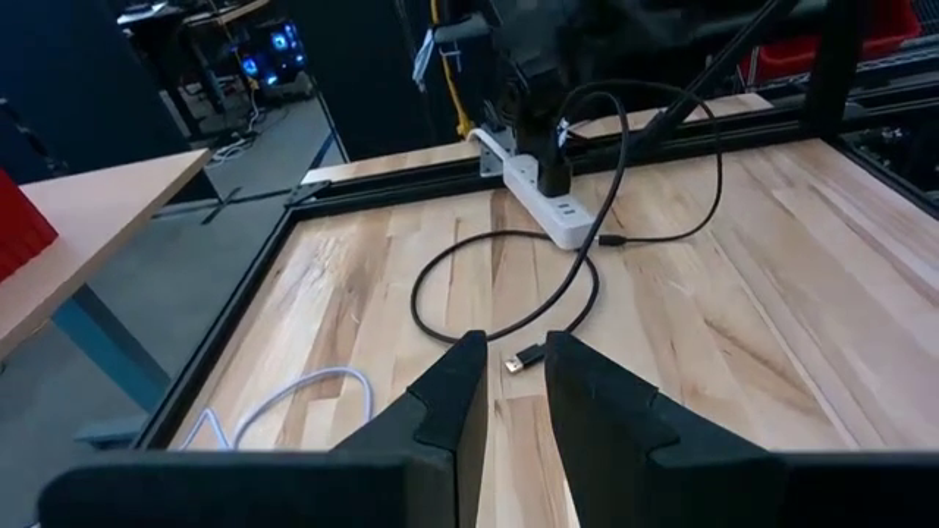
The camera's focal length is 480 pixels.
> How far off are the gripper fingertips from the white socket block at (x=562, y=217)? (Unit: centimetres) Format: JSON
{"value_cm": 42.1}
